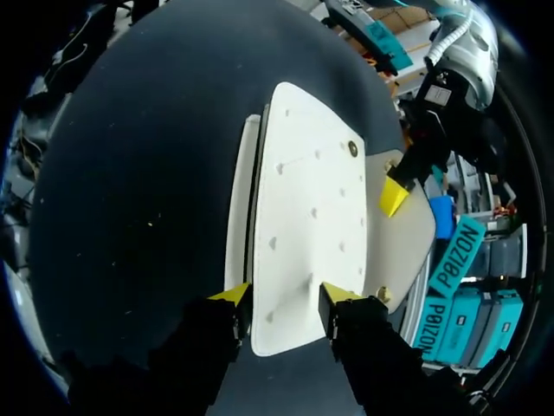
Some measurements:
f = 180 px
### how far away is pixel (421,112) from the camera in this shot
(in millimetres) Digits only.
127

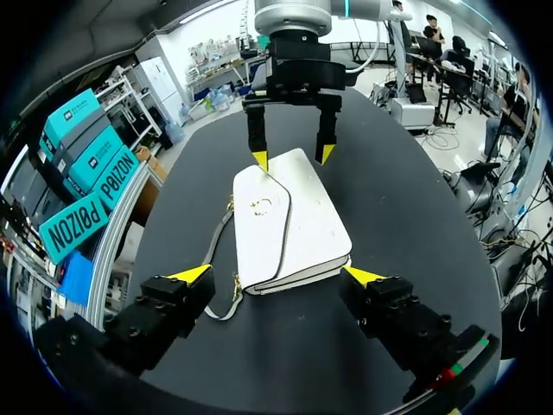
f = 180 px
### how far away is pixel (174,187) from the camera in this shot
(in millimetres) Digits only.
473

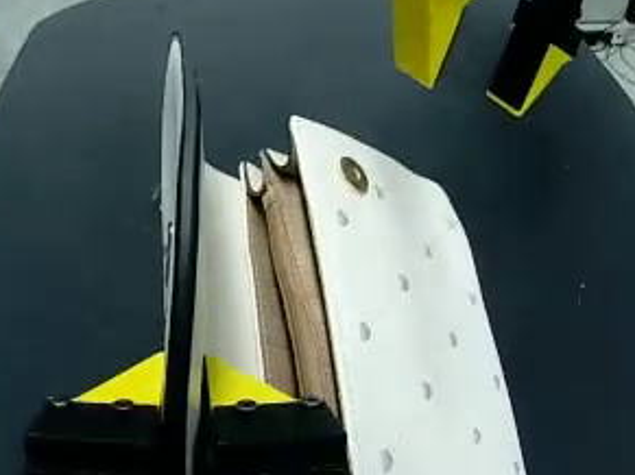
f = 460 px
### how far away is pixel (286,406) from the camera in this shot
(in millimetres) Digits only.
93

